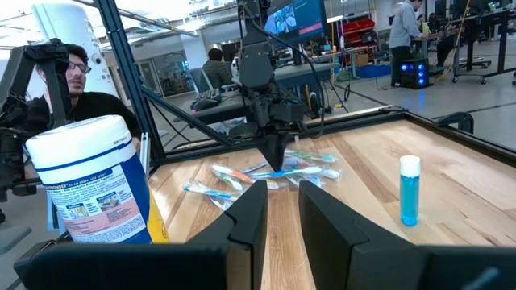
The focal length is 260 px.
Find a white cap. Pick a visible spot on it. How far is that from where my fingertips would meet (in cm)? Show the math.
Where the fingertips would meet: at (283, 190), depth ≈ 10.9 cm
White cap: at (409, 160), depth ≈ 32.4 cm
Ahead = object depth - fingertip depth = 32.4 - 10.9 = 21.5 cm
Right of the fingertips ≈ 17.7 cm
Down from the fingertips ≈ 0.0 cm
Distance = sqrt(ahead^2 + right^2 + down^2) = sqrt(21.5^2 + 17.7^2 + 0.0^2) = 27.8 cm
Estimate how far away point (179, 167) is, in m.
0.732
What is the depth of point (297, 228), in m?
0.387
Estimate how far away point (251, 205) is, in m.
0.080
